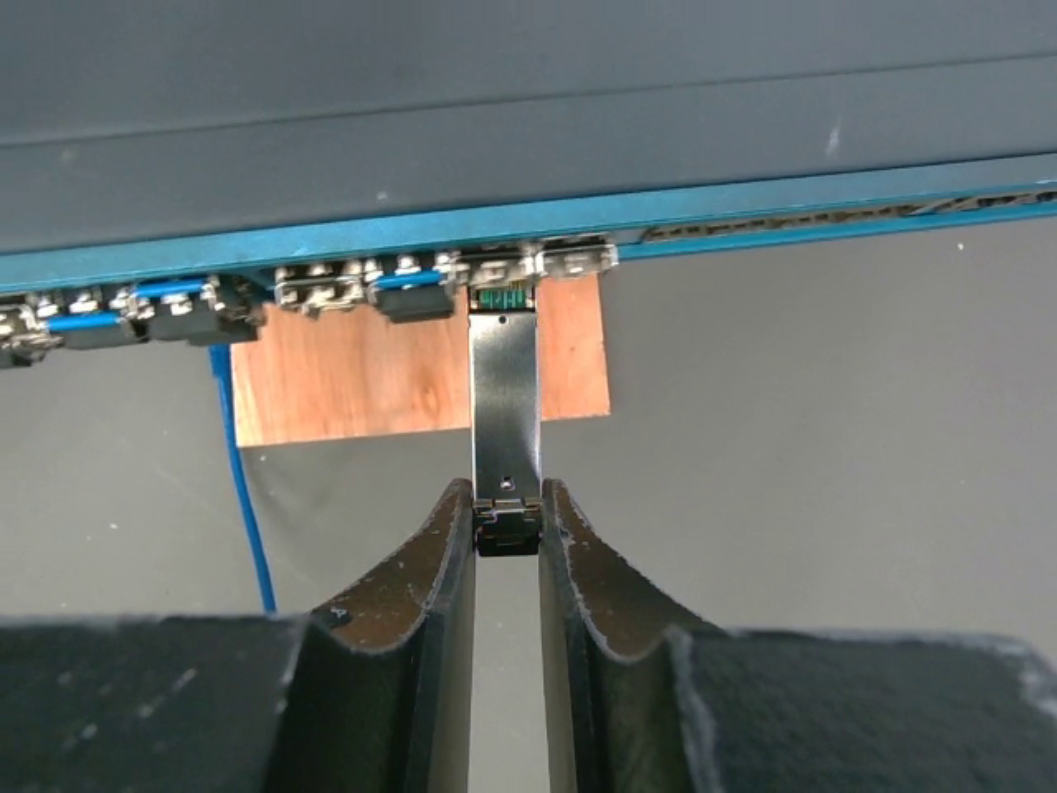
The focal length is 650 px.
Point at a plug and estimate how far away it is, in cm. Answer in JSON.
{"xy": [504, 397], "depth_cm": 12.7}
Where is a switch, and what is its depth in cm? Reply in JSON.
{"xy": [496, 116], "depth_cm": 10.0}
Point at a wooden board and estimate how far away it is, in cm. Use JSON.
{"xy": [364, 377], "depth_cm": 38.4}
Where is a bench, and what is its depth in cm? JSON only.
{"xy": [826, 446], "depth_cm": 42.0}
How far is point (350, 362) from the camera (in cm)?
38.4
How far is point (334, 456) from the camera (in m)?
0.390
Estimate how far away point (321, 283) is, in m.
0.107
